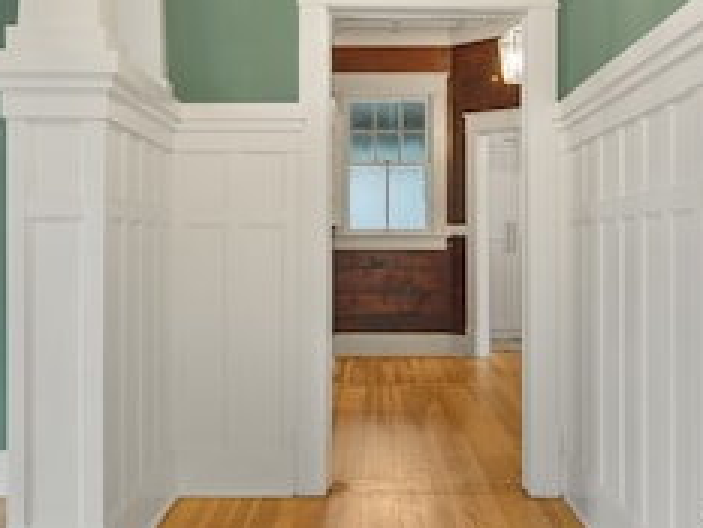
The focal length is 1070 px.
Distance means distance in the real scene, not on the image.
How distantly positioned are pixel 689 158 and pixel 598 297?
42.8 inches

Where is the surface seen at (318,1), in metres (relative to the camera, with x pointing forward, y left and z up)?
(4.15, 0.13, 1.02)

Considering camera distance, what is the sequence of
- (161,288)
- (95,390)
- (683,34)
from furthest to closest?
(161,288), (95,390), (683,34)

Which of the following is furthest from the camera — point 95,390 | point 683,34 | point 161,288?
point 161,288

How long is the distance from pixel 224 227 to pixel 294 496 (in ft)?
3.49

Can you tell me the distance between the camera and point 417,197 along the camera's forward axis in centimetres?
939

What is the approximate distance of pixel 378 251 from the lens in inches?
362

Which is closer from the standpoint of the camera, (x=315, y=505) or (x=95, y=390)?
(x=95, y=390)

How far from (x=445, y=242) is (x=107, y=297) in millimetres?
6285

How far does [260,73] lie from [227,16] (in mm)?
260

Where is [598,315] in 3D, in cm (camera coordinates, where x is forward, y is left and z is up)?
(355, -82, -17)

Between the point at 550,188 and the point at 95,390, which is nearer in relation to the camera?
the point at 95,390

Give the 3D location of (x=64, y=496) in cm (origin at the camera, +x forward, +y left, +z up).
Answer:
(302, 81, -65)

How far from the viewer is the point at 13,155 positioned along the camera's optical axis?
300 centimetres

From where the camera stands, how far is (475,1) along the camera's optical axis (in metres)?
4.17

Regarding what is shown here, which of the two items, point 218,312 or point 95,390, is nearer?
point 95,390

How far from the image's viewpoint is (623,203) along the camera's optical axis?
3.18m

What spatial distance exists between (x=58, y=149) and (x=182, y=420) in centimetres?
147

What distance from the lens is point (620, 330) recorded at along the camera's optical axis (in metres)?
3.24

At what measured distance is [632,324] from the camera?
309cm

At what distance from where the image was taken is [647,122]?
2.92 metres

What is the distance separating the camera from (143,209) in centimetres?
361

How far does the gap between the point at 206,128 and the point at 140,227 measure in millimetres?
718
